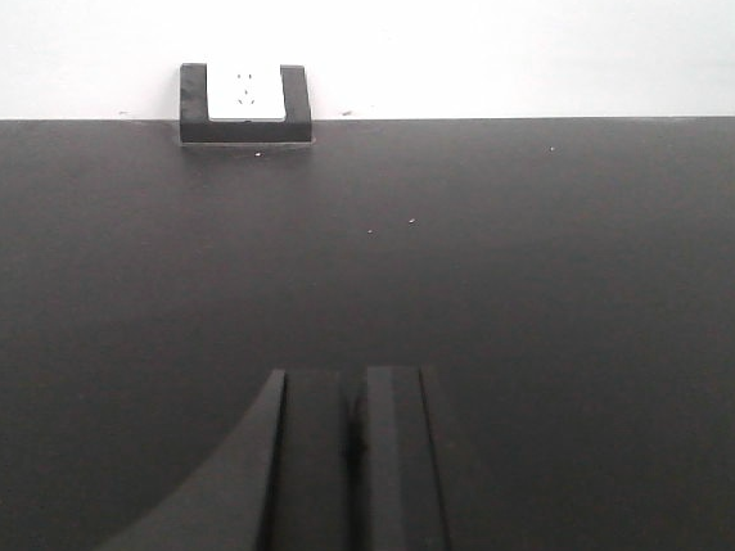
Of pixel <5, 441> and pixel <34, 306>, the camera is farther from pixel <34, 306>.
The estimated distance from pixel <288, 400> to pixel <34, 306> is 367 mm.
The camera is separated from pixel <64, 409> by 331 mm.
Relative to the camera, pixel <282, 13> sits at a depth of 733 mm.
